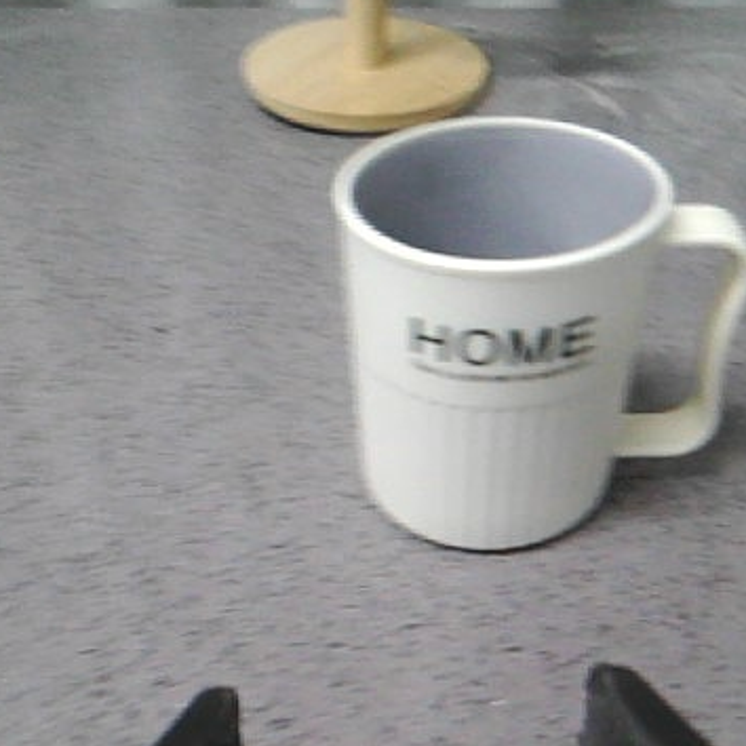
### The cup — how wide is it in reality? Report lengths in cm.
10.7 cm

### Please tell me the depth of the cup as seen from the camera. Report lengths in cm.
24.3 cm

